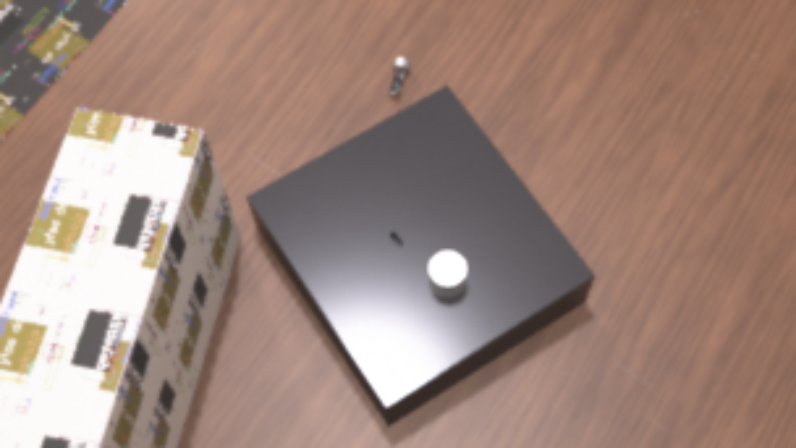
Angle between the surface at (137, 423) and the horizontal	90 degrees
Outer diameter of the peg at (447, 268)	2.3 cm
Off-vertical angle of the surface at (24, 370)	90 degrees
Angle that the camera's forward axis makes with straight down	26 degrees
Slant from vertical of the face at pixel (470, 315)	90 degrees
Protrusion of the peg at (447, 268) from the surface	2.1 cm
